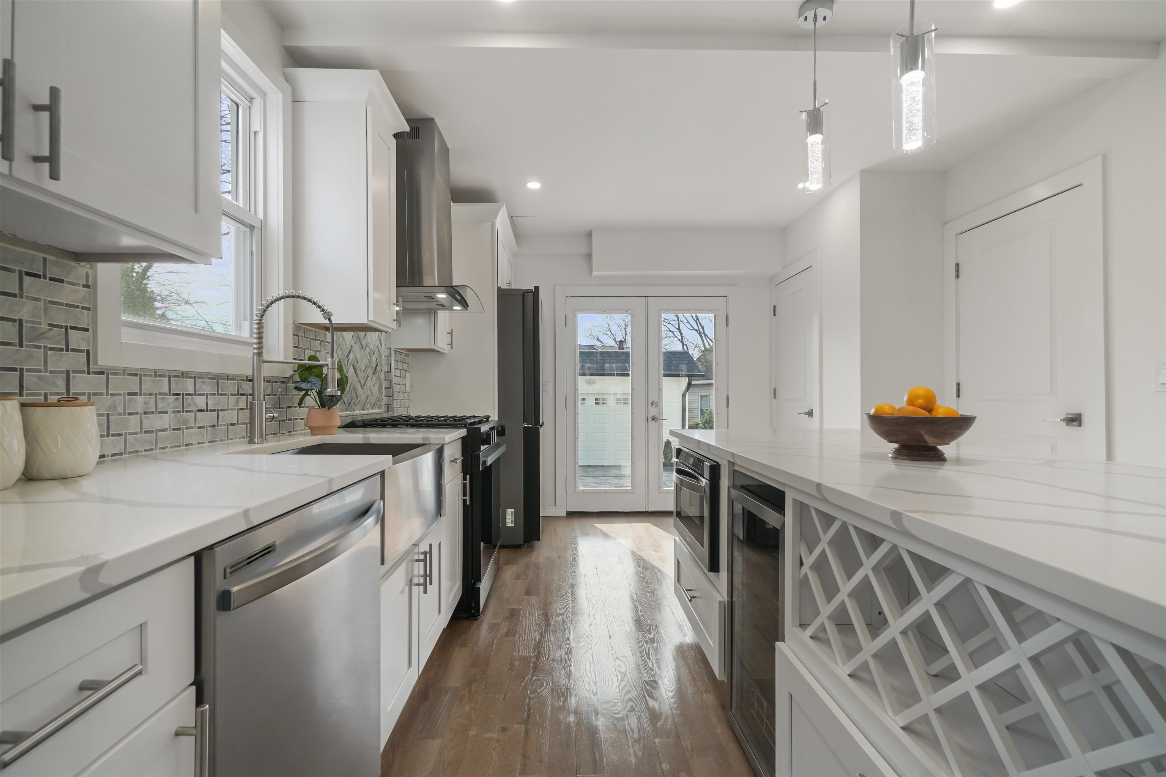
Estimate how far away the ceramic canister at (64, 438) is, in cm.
106.3
